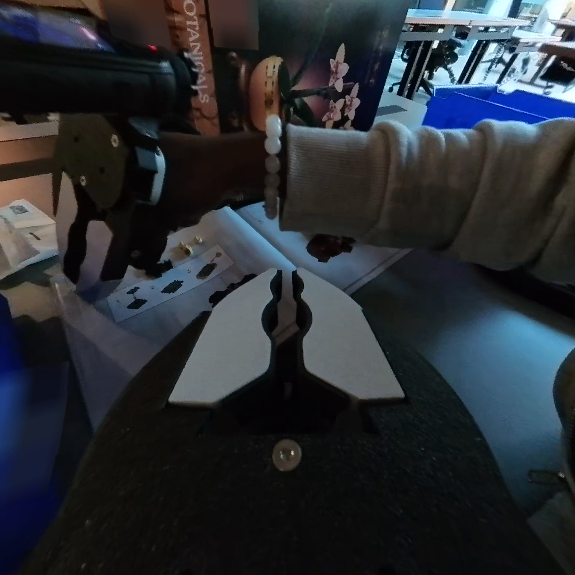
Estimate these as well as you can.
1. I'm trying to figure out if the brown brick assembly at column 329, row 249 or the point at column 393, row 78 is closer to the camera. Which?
brown brick assembly at column 329, row 249
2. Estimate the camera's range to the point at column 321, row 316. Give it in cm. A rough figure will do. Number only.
9
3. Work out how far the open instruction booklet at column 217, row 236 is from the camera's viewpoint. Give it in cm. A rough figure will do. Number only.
26
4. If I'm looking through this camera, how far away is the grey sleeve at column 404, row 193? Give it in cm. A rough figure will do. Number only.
17
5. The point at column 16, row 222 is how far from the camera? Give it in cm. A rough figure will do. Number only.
25
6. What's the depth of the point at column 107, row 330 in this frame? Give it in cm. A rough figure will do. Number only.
19
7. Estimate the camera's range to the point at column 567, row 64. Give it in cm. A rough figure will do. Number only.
115
